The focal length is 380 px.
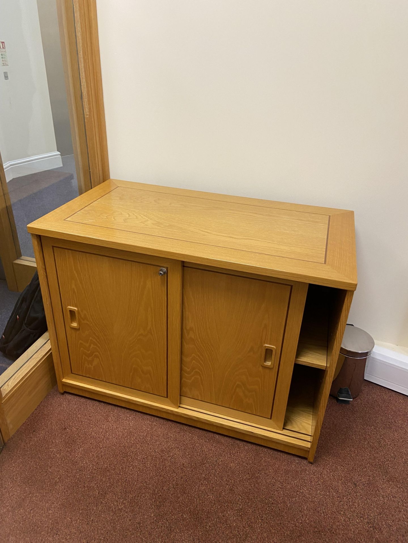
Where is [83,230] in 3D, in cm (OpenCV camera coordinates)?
(-36, -12, 113)

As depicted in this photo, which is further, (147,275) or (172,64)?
(172,64)

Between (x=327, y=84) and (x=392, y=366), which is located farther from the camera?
(x=392, y=366)

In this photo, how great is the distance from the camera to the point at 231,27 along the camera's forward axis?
127 centimetres

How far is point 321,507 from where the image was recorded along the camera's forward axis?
3.75 ft

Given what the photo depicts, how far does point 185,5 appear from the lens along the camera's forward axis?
1.27m

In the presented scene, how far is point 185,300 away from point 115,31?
3.30 feet

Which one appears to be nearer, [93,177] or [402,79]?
[402,79]

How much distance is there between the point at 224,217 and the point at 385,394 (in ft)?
3.23

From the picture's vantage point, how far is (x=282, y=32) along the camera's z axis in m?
1.23

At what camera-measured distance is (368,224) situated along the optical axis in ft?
4.67

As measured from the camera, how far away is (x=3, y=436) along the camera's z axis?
1.26 metres

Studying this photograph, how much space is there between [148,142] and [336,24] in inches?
29.8

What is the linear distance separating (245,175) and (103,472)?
1146mm

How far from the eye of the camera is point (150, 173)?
1574 millimetres

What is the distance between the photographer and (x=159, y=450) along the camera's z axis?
128 cm

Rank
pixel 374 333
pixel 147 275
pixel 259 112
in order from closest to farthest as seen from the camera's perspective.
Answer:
1. pixel 147 275
2. pixel 259 112
3. pixel 374 333

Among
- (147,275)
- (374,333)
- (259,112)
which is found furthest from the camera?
(374,333)

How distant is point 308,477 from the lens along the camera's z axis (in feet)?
4.01

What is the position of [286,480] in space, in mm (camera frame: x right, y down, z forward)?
(262, 663, 1210)

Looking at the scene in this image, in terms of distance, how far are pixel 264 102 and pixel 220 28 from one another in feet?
0.92

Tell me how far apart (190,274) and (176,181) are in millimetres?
590

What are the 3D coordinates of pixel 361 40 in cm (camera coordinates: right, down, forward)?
(49, -72, 118)
